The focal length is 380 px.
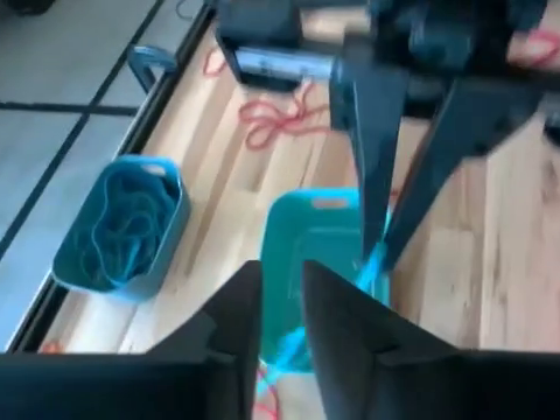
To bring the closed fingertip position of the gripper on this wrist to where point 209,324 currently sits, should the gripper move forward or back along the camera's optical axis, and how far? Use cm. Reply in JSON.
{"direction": "back", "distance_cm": 4.4}

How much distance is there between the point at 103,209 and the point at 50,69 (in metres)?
2.477

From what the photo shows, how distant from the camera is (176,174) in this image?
0.395 meters

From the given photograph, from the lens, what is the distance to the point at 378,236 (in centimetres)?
15.1

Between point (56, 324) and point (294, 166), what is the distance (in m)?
0.315

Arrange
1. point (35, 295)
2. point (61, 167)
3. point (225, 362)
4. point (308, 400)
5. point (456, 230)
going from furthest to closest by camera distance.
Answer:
point (61, 167) > point (35, 295) > point (456, 230) > point (308, 400) > point (225, 362)

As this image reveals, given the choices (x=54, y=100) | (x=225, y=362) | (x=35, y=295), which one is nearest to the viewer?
(x=225, y=362)

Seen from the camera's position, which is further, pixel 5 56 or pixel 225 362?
pixel 5 56

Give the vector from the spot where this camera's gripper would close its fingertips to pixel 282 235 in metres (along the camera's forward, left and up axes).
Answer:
(0.244, 0.000, -0.003)

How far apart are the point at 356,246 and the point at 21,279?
1.666m

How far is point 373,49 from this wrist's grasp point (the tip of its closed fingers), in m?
0.096

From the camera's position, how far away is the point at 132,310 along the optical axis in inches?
14.99

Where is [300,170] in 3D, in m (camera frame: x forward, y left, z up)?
(0.429, -0.022, 0.044)

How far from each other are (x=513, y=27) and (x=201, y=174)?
364 millimetres

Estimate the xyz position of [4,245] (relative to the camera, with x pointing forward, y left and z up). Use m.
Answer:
(1.640, 1.277, -0.164)

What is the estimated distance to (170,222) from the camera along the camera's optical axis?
38.2cm

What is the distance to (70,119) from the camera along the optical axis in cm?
200.3

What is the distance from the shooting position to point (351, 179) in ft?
1.341

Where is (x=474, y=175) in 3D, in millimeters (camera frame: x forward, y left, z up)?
(381, -187, 33)

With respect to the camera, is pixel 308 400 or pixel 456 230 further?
pixel 456 230

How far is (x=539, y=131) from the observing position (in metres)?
0.391

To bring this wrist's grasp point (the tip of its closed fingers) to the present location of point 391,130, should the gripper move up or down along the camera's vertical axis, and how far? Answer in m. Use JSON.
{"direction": "up", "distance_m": 0.051}

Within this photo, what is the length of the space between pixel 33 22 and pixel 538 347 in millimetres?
3518

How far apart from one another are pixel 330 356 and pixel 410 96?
12.1cm

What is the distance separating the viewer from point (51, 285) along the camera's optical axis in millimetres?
403

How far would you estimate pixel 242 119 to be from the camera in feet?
1.604

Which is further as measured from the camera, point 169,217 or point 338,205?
point 169,217
